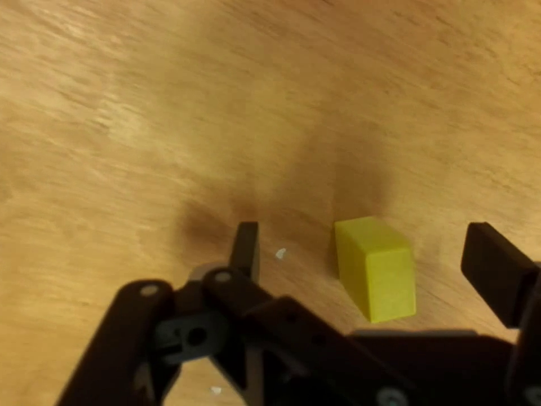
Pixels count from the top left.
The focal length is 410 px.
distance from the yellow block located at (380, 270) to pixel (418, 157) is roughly 5.9 cm
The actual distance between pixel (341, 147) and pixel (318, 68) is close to 3.2 cm.
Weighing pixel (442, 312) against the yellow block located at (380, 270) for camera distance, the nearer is the yellow block located at (380, 270).
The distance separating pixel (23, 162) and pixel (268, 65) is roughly 9.4 cm.
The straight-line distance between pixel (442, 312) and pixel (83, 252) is 16.0 cm.
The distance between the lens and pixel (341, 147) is 16.7 cm.
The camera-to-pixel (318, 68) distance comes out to 15.8 cm.
